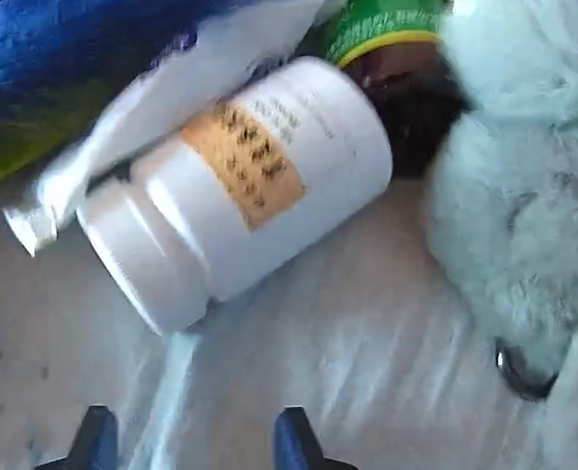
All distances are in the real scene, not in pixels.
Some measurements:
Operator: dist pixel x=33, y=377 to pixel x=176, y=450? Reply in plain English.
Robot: Estimated: 4.9 centimetres.
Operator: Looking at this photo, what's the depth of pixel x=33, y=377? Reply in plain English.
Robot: Somewhere near 13.0 centimetres.
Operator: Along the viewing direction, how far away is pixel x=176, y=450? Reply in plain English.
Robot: I'd say 12.2 centimetres.
